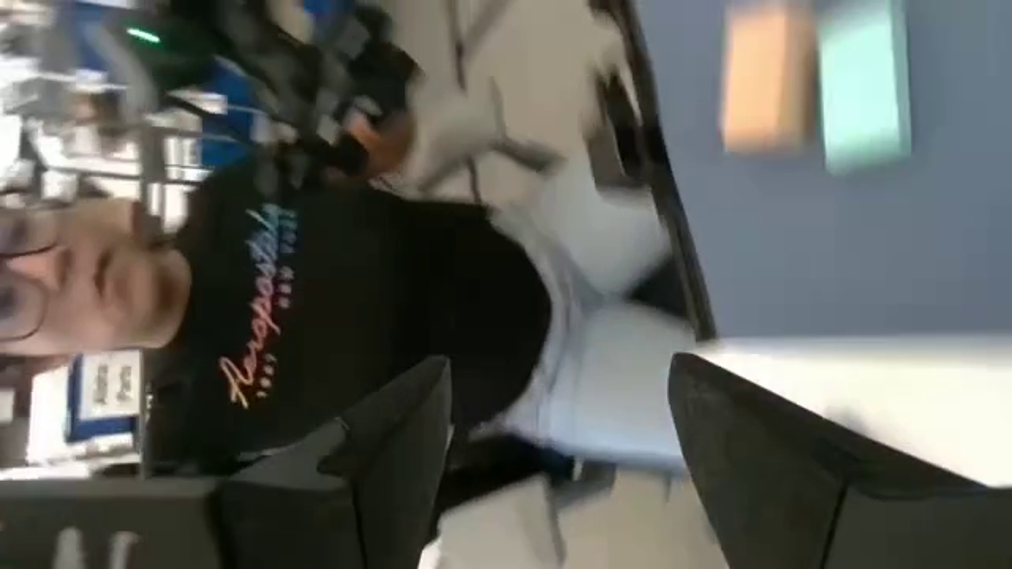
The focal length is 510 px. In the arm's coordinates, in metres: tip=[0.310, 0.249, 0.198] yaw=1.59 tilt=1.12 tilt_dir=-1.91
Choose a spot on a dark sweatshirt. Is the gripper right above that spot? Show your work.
Dark sweatshirt: at (317, 331)
Spot straight below the gripper: (975, 326)
Gap right in the picture ~ -0.387 m
Gap up in the picture ~ -0.035 m
Picture right, in the arm's axes = (cos(yaw), sin(yaw)) = (cos(1.59), sin(1.59)) = (-0.019, 1.000)
Picture up, in the arm's axes = (-sin(yaw), cos(yaw)) = (-1.000, -0.019)
Move = gap right * picture right + gap up * picture up = -0.387 * (-0.019, 1.000) + (-0.035) * (-1.000, -0.019) = (0.042, -0.386) m
New position = tip + move = (0.310, 0.249) + (0.042, -0.386) = (0.352, -0.137) m
Distance to move = sqrt(0.042**2 + (-0.386)**2) = 0.388 m
Lined up (within 0.02 m)? 0.388 >= 0.02, so no
